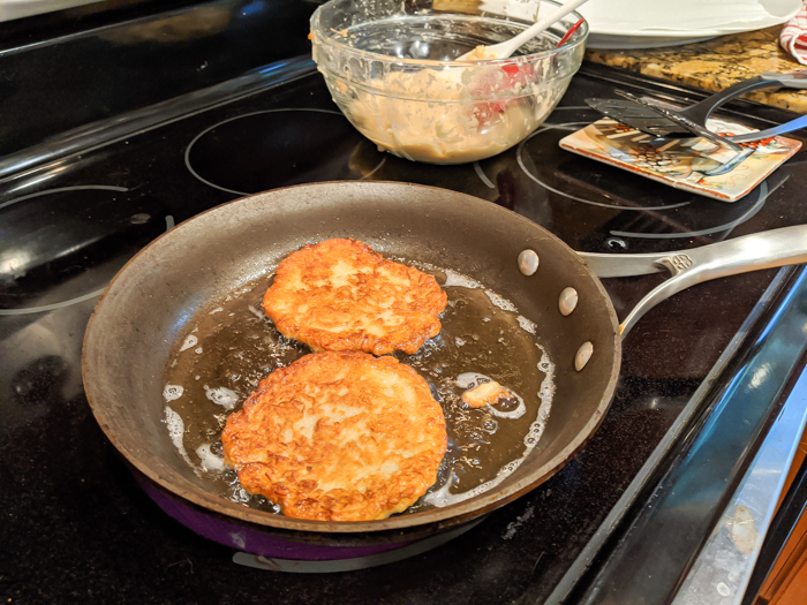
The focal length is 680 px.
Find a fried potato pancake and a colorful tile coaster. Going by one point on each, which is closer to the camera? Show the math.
Fried potato pancake: pixel (339, 437), depth ~ 31.3 cm
Colorful tile coaster: pixel (683, 158), depth ~ 51.3 cm
Compare the depths: 31.3 < 51.3
Closer: fried potato pancake
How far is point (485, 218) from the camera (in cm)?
40.9
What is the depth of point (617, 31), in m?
0.661
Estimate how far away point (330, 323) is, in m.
0.375
